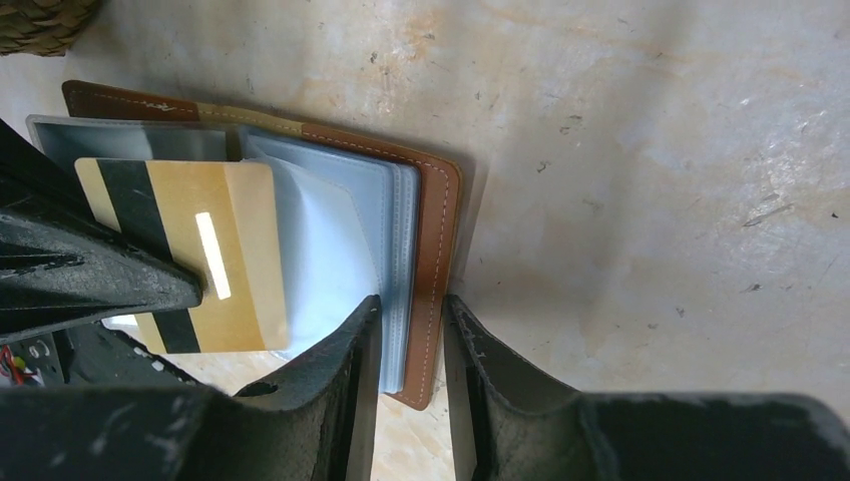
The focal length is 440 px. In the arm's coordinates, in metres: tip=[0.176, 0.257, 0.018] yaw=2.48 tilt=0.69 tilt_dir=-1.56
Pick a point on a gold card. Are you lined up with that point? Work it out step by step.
Gold card: at (216, 250)
Where the gripper would land, going straight down: (414, 302)
Error right in the picture ≈ -0.063 m
Error up in the picture ≈ 0.017 m
Picture right, in the arm's axes = (cos(yaw), sin(yaw)) = (cos(2.48), sin(2.48)) = (-0.789, 0.614)
Picture up, in the arm's axes = (-sin(yaw), cos(yaw)) = (-0.614, -0.789)
Move = error right × picture right + error up × picture up = -0.063 × (-0.789, 0.614) + 0.017 × (-0.614, -0.789) = (0.039, -0.052) m
Goal = tip + move = (0.176, 0.257) + (0.039, -0.052) = (0.215, 0.205) m
Distance to move = √(0.039² + (-0.052)²) = 0.065 m
Lined up (within 0.02 m)? 0.065 ≥ 0.02, so no
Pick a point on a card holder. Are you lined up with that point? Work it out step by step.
Card holder: at (436, 241)
Where the gripper would land, going straight down: (414, 302)
Error right in the picture ≈ 0.007 m
Error up in the picture ≈ 0.023 m
Picture right, in the arm's axes = (cos(yaw), sin(yaw)) = (cos(2.48), sin(2.48)) = (-0.789, 0.614)
Picture up, in the arm's axes = (-sin(yaw), cos(yaw)) = (-0.614, -0.789)
Move = error right × picture right + error up × picture up = 0.007 × (-0.789, 0.614) + 0.023 × (-0.614, -0.789) = (-0.020, -0.014) m
Goal = tip + move = (0.176, 0.257) + (-0.020, -0.014) = (0.156, 0.243) m
Distance to move = √((-0.020)² + (-0.014)²) = 0.024 m
Lined up (within 0.02 m)? 0.024 ≥ 0.02, so no
